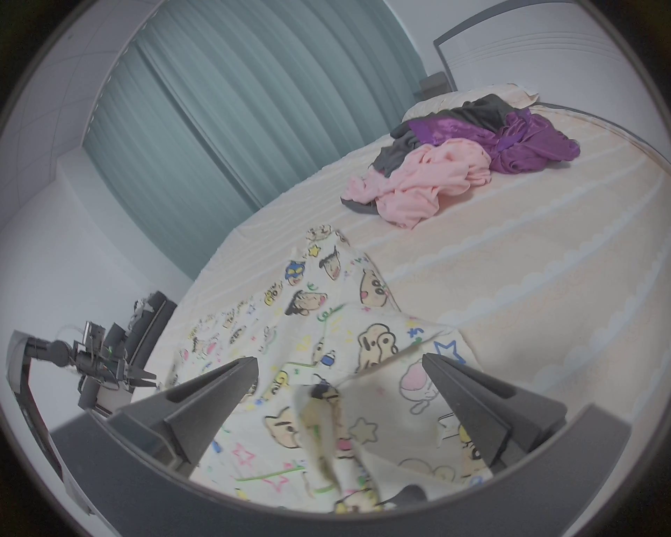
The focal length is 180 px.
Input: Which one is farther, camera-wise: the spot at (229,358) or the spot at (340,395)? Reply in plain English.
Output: The spot at (229,358) is the more distant one.
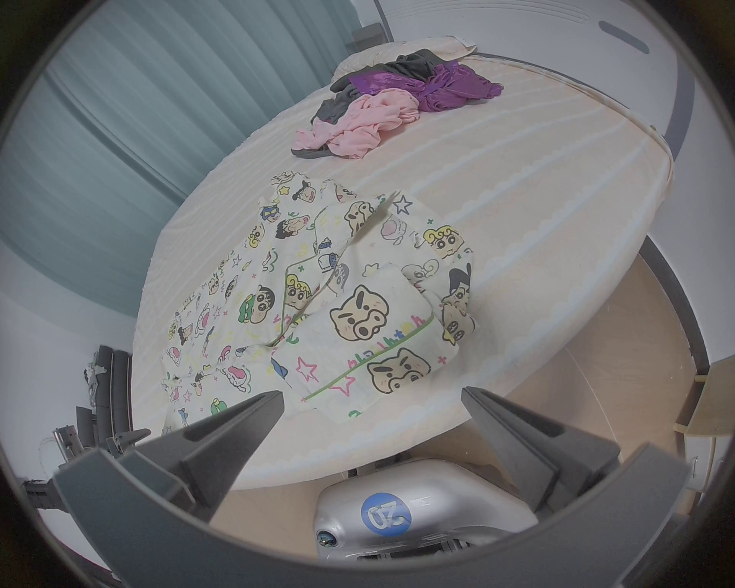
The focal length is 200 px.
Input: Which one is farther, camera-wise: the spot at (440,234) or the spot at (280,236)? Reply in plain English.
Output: The spot at (280,236) is the more distant one.
